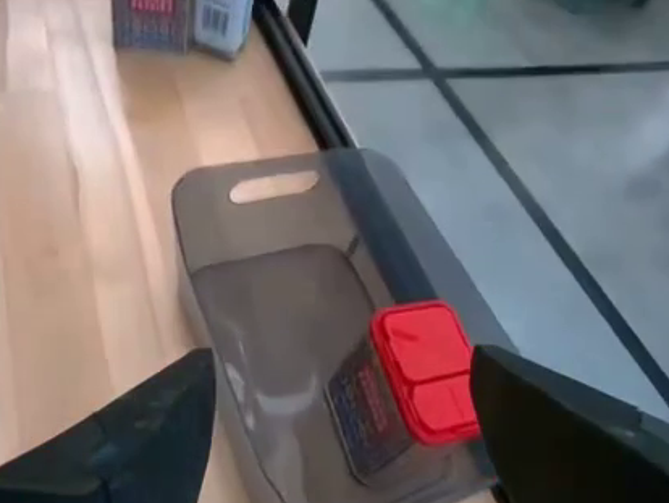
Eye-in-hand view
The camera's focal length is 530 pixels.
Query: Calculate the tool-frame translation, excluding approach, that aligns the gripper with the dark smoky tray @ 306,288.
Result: 0.1cm right, then 6.8cm down
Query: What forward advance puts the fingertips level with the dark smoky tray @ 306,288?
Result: 23.6cm
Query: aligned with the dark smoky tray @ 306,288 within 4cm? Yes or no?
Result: no
